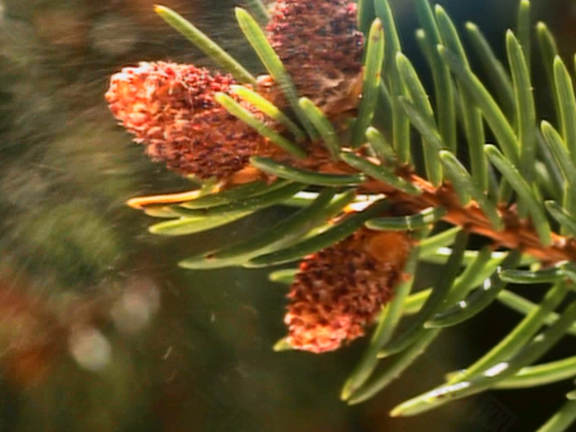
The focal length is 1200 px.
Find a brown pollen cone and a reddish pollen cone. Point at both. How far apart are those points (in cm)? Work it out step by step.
Brown pollen cone: pixel (185, 119), depth ≈ 11.7 cm
Reddish pollen cone: pixel (344, 289), depth ≈ 12.8 cm
Offset in the image plane ≈ 2.4 cm
Depth offset = 12.8 - 11.7 = 1.1 cm
Total distance = √(offset in the image plane² + depth offset²) = √(2.4² + 1.1²) = 2.6 cm
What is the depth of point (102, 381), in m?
0.17
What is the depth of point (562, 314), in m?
0.14
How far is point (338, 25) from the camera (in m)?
0.12
